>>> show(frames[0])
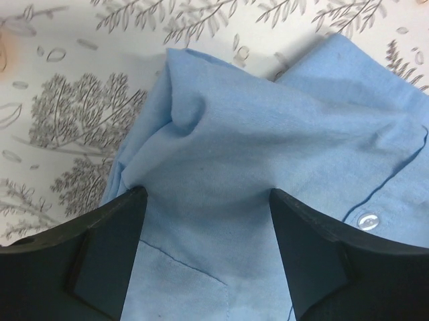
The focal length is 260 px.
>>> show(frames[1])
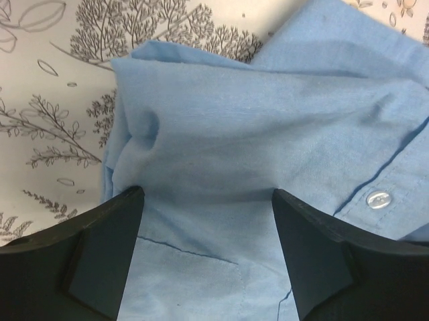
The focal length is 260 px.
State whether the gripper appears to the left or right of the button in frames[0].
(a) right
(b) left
b
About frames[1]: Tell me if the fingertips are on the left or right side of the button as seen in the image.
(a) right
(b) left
b
